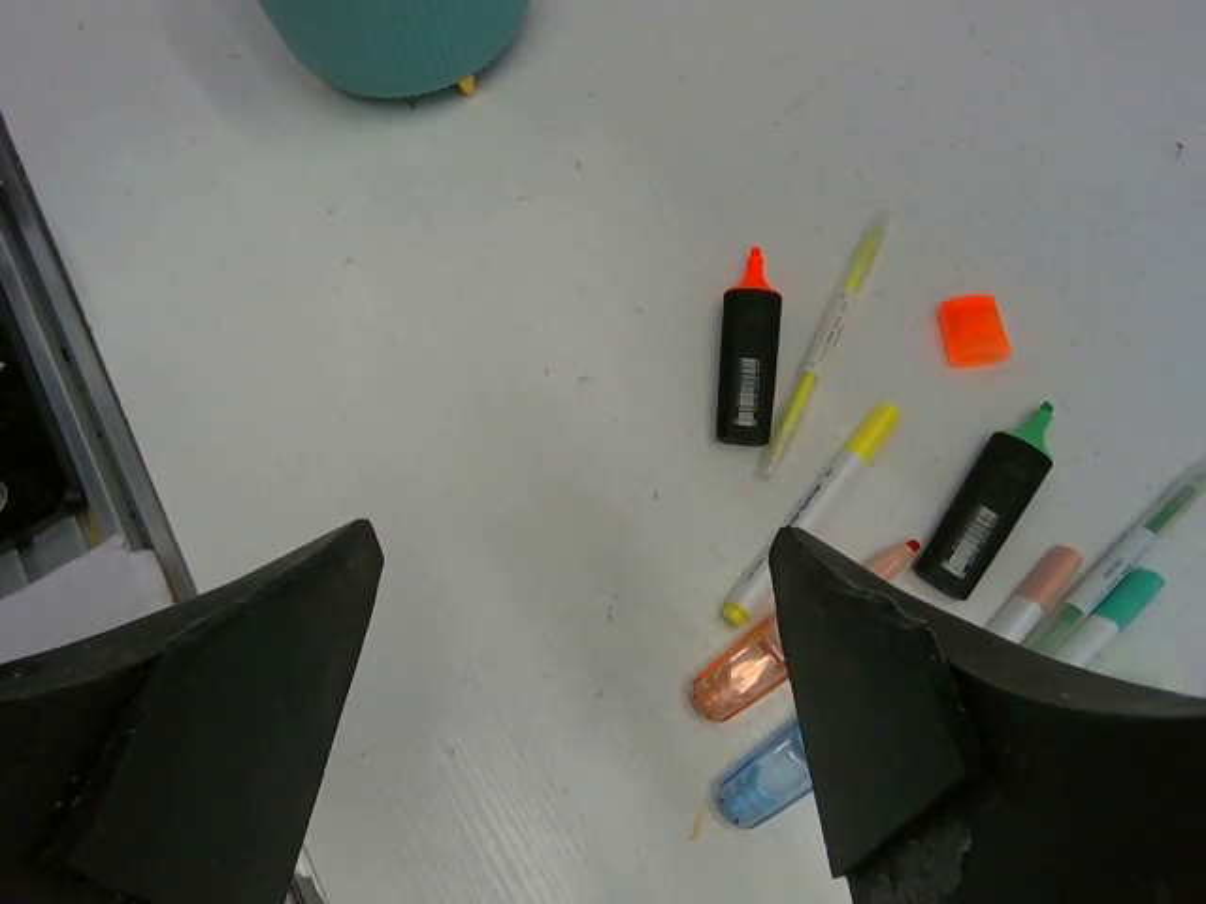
What's the range from the camera to the orange cap at (x=973, y=330)?
339 mm
What's the range from the camera to the yellow-capped pen at (x=863, y=255)?
363 mm
What's the grasp width for the orange cap at (x=973, y=330)?
26 mm
What distance is there between the orange cap at (x=973, y=330) and the yellow-capped pen at (x=863, y=255)?
64 mm
